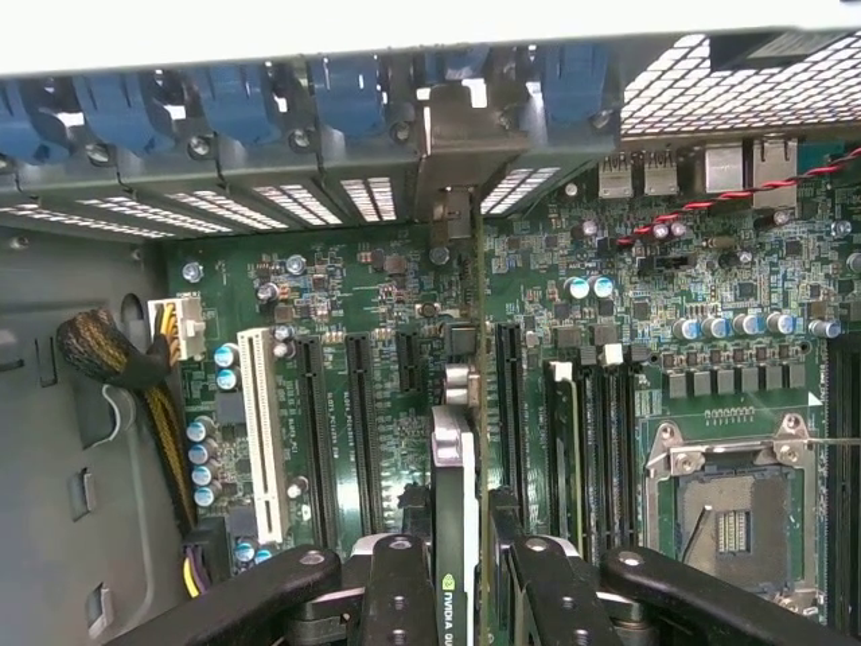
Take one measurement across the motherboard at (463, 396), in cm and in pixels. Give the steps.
True size ≈ 27.6 cm
Edges: (184, 395), (828, 398)
Size in the image = sqrt((828 - 184)^2 + (398 - 395)^2) = 644 px
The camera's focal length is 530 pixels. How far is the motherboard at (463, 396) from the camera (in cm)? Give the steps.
Depth = focal length * true size / size in the image = 530 * 27.6 / 644 = 22.7 cm
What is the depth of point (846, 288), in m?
0.23
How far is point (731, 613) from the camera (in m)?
0.08
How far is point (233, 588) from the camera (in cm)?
8.9
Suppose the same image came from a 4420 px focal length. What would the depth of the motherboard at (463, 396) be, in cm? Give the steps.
Depth = focal length * true size / size in the image = 4420 * 27.6 / 644 = 189.4 cm
